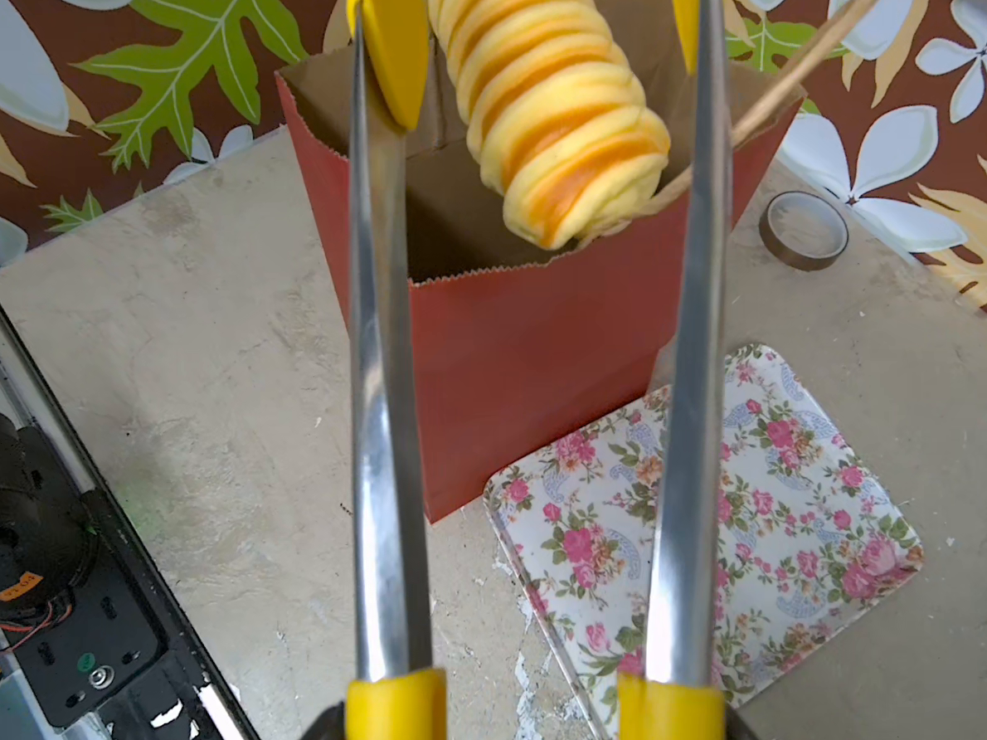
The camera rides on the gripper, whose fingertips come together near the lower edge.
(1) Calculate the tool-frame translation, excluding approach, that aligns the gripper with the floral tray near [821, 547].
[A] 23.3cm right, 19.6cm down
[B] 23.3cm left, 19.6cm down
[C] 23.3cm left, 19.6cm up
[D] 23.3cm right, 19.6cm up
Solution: [A] 23.3cm right, 19.6cm down
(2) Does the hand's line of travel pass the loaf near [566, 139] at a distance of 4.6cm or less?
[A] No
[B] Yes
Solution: [A] No
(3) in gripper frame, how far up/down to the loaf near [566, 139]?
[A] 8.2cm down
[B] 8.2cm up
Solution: [B] 8.2cm up
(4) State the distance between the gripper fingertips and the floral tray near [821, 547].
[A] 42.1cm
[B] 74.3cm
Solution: [A] 42.1cm
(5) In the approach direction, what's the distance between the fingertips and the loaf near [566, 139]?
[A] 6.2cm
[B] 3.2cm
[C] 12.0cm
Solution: [C] 12.0cm
